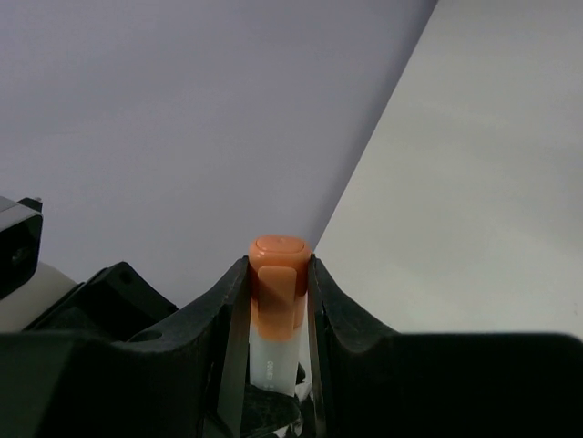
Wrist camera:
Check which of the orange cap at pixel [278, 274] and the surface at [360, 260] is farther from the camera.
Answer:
surface at [360, 260]
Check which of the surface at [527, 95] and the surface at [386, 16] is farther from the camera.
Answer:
surface at [386, 16]
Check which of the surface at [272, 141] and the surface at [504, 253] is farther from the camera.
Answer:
surface at [272, 141]
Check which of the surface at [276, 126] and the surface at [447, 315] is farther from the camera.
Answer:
surface at [276, 126]
